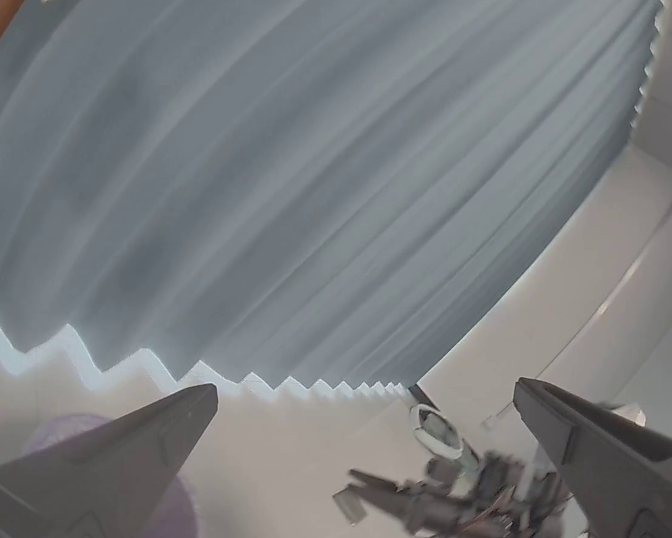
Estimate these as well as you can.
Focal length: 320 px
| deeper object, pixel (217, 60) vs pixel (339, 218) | pixel (339, 218) |
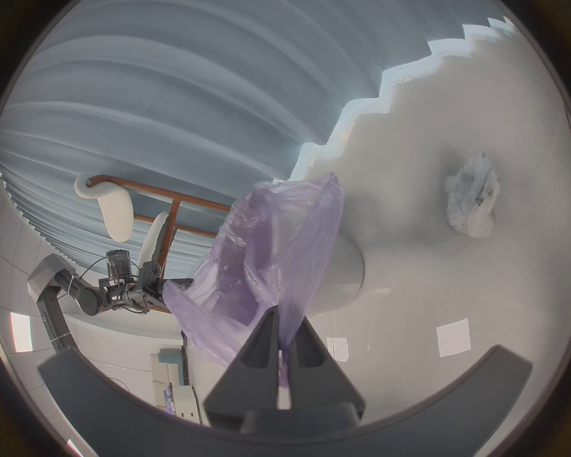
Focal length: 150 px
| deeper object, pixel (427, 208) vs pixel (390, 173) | pixel (390, 173) |
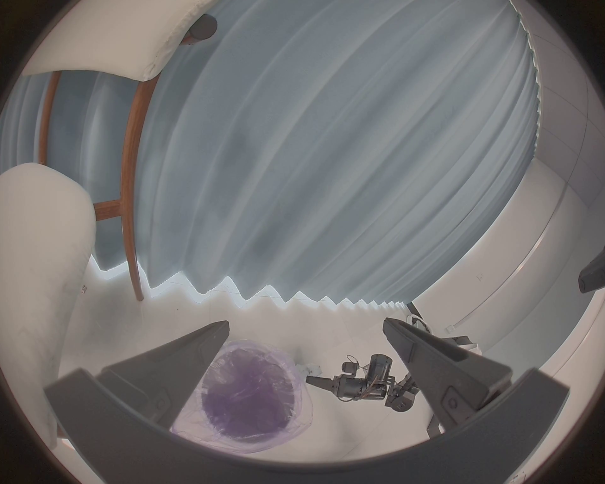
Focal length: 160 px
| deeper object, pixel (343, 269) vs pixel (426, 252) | pixel (426, 252) |
